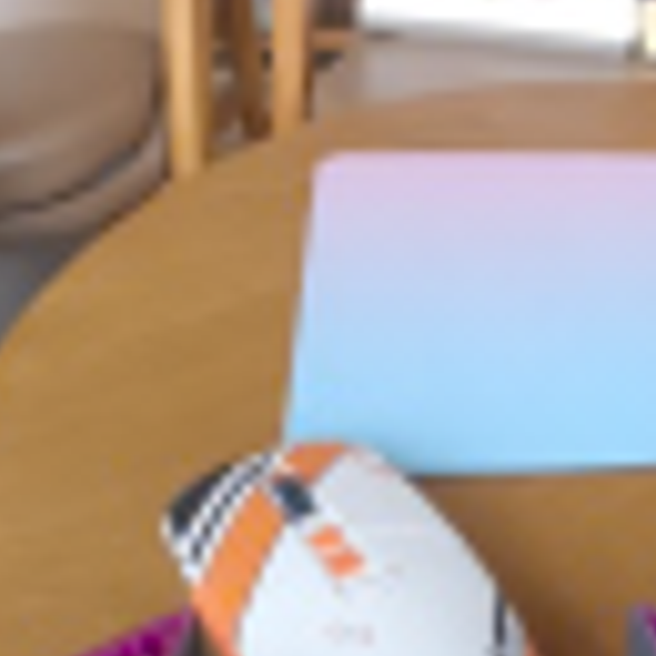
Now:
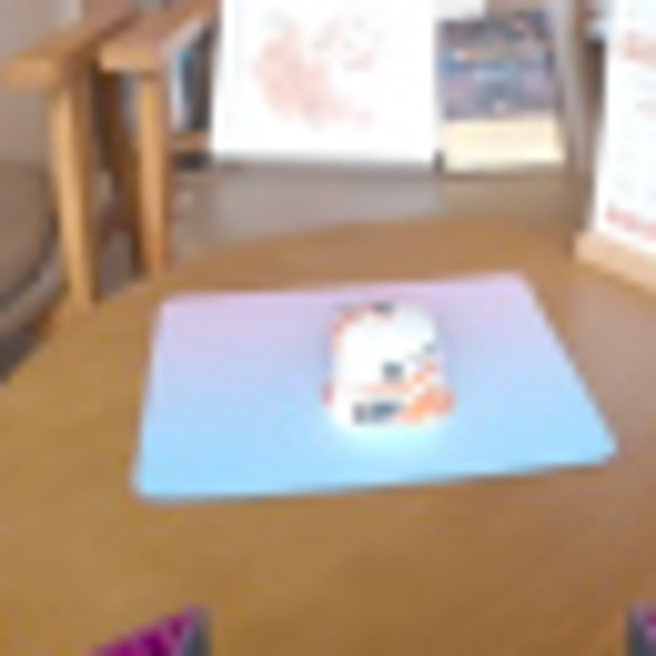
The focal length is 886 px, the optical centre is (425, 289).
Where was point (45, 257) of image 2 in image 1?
[148, 129]
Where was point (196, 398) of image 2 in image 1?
[383, 294]
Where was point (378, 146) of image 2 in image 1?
[562, 21]
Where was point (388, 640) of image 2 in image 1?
out of view
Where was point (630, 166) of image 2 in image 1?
out of view
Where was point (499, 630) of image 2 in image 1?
out of view
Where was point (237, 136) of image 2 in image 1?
out of view
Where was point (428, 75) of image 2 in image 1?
out of view
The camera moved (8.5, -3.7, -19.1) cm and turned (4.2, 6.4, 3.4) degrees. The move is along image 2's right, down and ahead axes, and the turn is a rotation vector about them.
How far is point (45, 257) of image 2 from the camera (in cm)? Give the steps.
In image 1: (148, 129)
Lens distortion: too large to triangulate
Depth ≈ 97.7 cm
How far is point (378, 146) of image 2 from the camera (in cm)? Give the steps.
In image 1: (562, 21)
Lens distortion: too large to triangulate
Depth ≈ 110.5 cm
